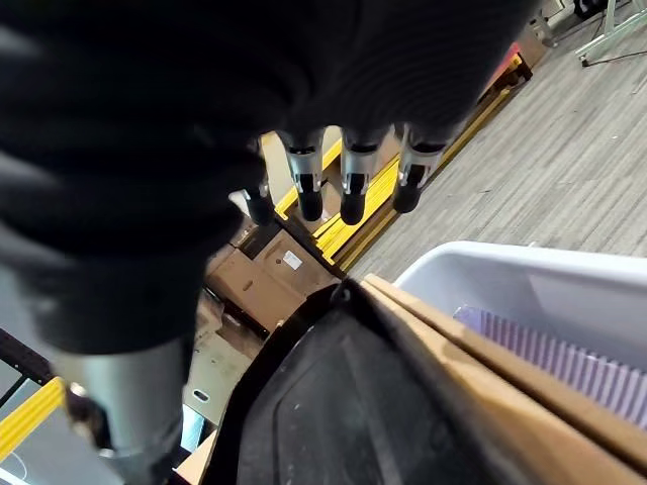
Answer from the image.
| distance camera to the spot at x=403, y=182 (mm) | 155 |
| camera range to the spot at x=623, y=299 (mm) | 178 |
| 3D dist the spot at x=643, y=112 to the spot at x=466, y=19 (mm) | 1568 |
